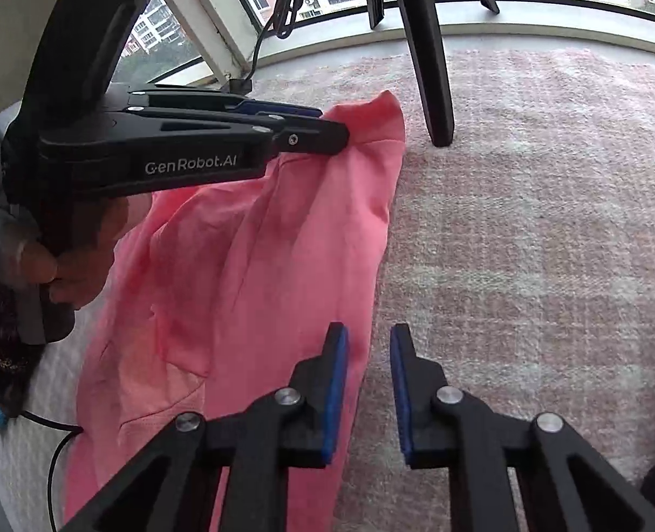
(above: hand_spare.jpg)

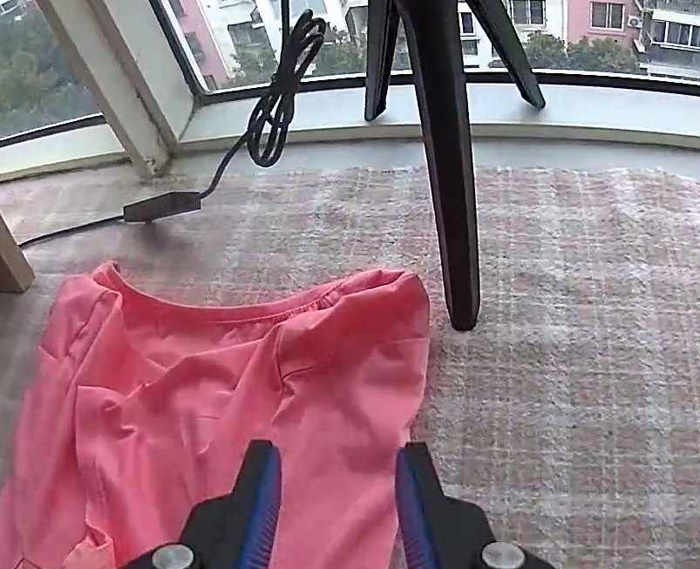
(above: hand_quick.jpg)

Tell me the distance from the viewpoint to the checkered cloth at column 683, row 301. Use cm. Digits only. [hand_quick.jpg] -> 24.8
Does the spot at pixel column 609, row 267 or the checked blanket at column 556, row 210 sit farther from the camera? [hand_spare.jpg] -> checked blanket at column 556, row 210
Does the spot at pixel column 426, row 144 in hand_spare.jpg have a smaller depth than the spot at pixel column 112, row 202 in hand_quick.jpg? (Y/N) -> Y.
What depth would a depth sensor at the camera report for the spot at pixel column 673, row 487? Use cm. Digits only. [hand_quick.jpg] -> 19.5
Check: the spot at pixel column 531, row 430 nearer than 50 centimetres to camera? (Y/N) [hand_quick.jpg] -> Y.
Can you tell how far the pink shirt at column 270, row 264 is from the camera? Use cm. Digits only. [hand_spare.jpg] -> 16.9
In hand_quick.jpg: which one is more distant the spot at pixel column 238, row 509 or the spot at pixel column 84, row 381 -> spot at pixel column 84, row 381
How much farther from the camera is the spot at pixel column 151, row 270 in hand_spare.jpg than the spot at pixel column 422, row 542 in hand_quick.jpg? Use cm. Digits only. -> 10.6
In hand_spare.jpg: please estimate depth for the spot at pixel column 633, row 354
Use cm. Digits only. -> 9.7
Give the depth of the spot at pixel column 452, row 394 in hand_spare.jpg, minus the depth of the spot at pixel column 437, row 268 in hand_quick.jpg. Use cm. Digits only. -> -22.1
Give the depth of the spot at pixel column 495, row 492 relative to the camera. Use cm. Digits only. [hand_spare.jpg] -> 4.8
